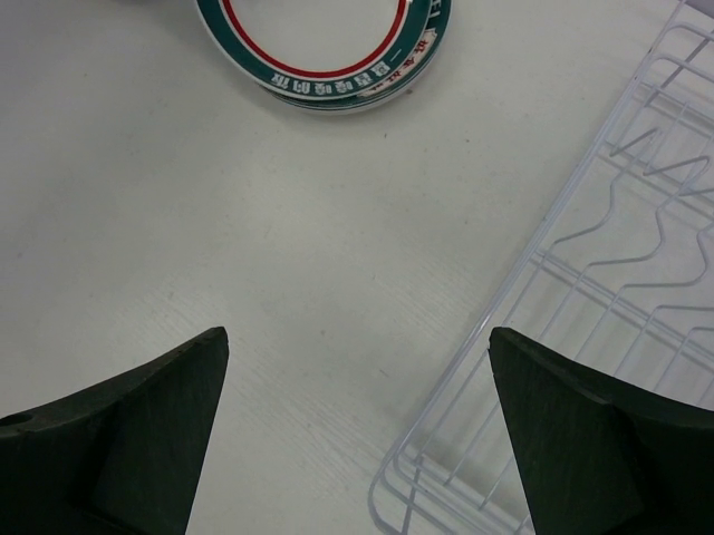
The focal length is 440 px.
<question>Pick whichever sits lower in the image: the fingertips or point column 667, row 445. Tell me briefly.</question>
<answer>Point column 667, row 445 is lower in the image.</answer>
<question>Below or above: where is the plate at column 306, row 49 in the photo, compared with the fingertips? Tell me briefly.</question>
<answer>In the photo, the plate at column 306, row 49 is above the fingertips.</answer>
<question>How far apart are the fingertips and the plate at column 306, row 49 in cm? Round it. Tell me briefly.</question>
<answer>Around 36cm to the plate at column 306, row 49.</answer>
